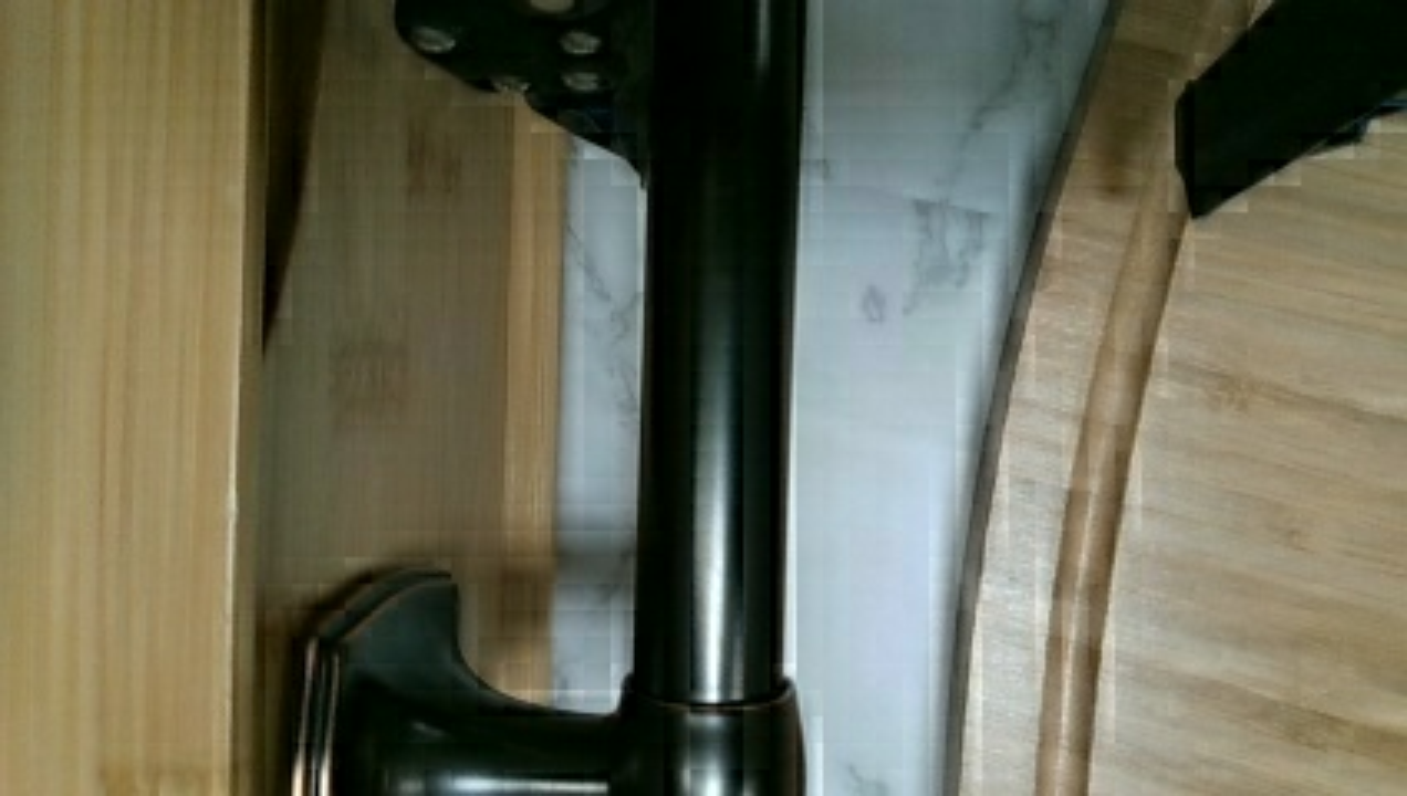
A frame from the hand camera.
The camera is 22.8 centimetres above the counter.
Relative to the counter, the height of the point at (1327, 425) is 1.7 centimetres.
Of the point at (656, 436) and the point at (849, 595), the point at (849, 595) is lower.
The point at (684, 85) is 9.1 centimetres above the counter.
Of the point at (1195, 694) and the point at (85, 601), the point at (85, 601) is higher.
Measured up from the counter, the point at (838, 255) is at 0.0 centimetres.
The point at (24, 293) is 13.1 centimetres above the counter.
